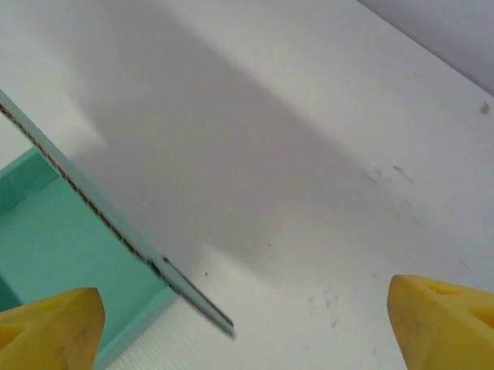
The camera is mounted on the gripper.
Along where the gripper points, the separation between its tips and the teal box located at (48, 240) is 133 mm.
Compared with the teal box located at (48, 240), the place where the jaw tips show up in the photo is lower.
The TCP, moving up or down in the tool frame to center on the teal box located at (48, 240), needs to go 84 mm down.
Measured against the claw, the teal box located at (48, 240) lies left.
